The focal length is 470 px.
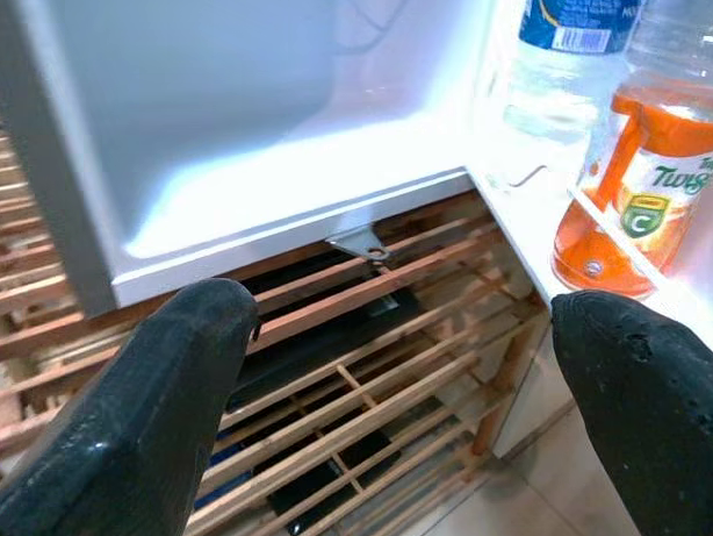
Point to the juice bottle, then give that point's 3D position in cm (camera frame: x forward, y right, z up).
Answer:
(636,184), at (20.9, 12.6, 3.8)

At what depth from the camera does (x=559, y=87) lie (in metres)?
0.28

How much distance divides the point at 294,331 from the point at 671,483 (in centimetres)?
28.5

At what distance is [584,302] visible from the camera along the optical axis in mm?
88

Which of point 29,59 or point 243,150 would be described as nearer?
point 29,59

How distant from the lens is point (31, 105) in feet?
0.73

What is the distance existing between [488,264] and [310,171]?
0.986 ft

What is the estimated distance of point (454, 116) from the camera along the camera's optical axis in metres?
0.47

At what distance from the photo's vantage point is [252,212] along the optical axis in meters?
0.35

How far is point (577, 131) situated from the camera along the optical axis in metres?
0.28

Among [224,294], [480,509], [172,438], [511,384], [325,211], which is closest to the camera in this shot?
[172,438]

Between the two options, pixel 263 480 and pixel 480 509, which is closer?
pixel 263 480

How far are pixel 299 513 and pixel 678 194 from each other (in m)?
0.54

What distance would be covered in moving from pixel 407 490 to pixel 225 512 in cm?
43.6

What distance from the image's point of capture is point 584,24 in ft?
0.78

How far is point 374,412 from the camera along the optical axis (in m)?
0.49

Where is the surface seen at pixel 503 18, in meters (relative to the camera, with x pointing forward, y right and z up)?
(0.339, 0.108, 0.183)

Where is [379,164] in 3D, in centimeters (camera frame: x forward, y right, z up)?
(41.3, 2.0, 9.1)
